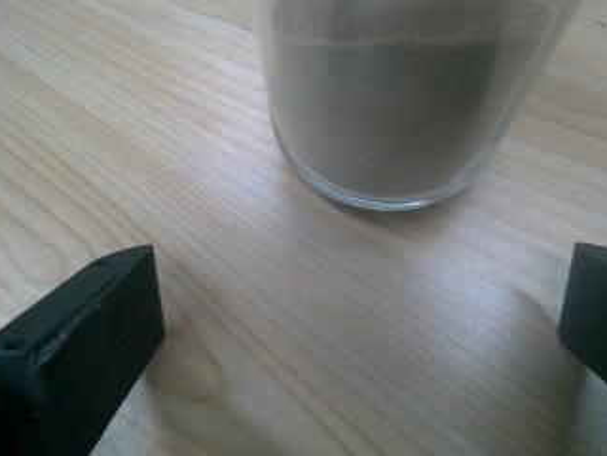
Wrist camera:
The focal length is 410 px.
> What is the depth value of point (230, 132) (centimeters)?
16.1 cm
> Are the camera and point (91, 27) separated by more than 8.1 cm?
yes
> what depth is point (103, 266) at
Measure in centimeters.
8.0 cm
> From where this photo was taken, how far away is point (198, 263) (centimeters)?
13.6 cm
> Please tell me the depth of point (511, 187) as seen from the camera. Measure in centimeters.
14.5 cm
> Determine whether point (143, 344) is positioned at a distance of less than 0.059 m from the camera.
no
